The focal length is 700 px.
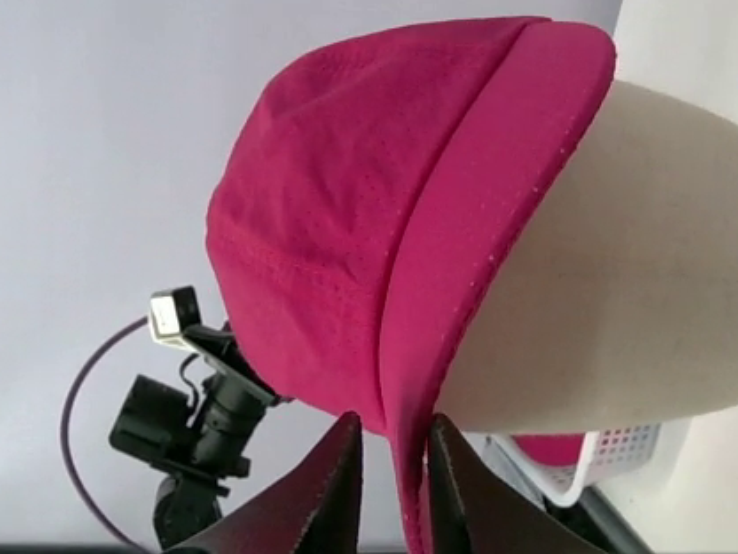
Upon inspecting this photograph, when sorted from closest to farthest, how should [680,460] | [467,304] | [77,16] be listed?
[467,304], [680,460], [77,16]

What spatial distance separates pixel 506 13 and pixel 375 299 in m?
0.778

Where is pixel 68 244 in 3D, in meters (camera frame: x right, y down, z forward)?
(-0.359, -0.038, 0.852)

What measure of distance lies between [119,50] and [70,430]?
486 millimetres

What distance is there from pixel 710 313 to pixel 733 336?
0.015 meters

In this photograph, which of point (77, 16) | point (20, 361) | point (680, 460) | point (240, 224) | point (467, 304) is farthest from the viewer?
point (20, 361)

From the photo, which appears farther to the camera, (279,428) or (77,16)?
(279,428)

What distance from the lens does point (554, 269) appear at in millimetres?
218

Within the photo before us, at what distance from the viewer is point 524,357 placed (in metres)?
0.222

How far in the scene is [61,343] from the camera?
88.7cm

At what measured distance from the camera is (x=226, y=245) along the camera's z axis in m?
0.259

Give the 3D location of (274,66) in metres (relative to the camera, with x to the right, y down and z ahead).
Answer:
(-0.110, -0.245, 0.841)

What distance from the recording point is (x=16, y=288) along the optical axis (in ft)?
2.809

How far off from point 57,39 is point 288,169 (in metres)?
0.678

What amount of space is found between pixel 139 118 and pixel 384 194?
0.700 meters

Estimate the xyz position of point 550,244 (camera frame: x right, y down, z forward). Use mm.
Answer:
(57, -10, 217)

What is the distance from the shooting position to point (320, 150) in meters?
0.223

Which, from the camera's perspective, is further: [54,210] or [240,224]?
[54,210]

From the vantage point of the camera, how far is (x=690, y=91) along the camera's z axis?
70.0cm

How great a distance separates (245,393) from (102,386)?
38.4cm

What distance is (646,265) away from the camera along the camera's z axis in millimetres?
223

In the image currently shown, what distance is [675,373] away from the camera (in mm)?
235

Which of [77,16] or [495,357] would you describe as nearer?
[495,357]
